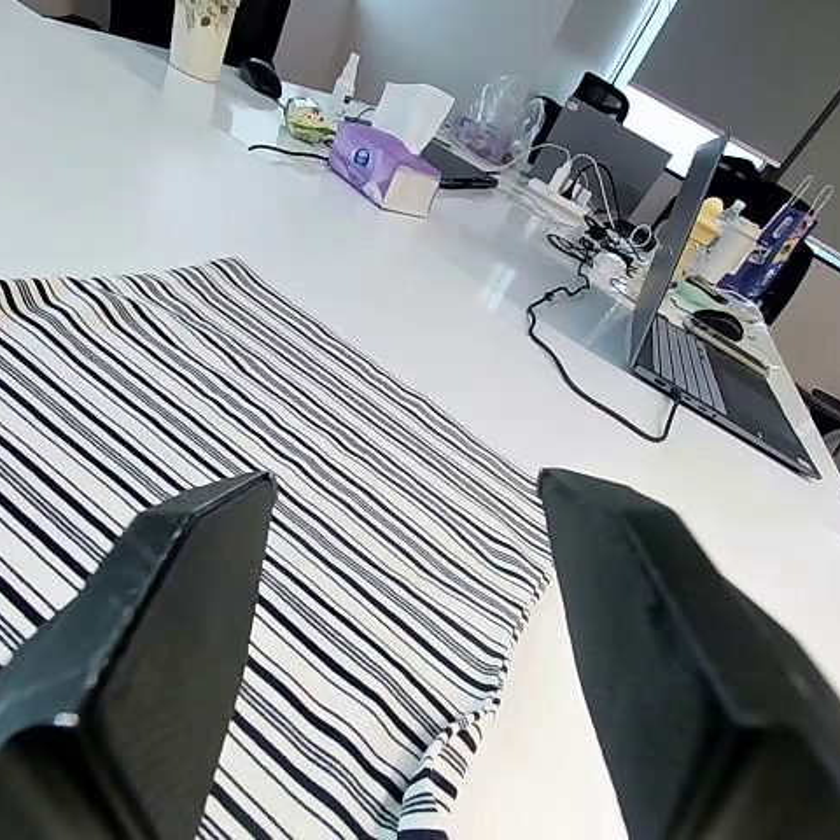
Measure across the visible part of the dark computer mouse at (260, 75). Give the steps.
Actual size: about 6.8 cm
Edge pixels: (241, 64), (280, 87)
Apparent size = sqrt((280 - 241)^2 + (87 - 64)^2) = 45 px
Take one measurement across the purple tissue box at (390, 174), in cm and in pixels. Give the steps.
Actual size: about 14.2 cm
Edge pixels: (338, 134), (430, 205)
Apparent size = sqrt((430 - 338)^2 + (205 - 134)^2) = 116 px
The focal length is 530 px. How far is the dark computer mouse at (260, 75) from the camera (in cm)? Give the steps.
Distance = focal length * actual size / apparent size = 530 * 6.8 / 45 = 80.1 cm
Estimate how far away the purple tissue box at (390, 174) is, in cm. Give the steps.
Distance = focal length * actual size / apparent size = 530 * 14.2 / 116 = 64.9 cm
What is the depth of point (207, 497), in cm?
8.1
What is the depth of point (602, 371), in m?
0.556
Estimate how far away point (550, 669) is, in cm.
24.1
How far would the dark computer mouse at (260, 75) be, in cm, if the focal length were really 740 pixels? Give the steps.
Distance = focal length * actual size / apparent size = 740 * 6.8 / 45 = 111.8 cm
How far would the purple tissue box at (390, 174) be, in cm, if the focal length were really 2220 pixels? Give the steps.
Distance = focal length * actual size / apparent size = 2220 * 14.2 / 116 = 271.8 cm
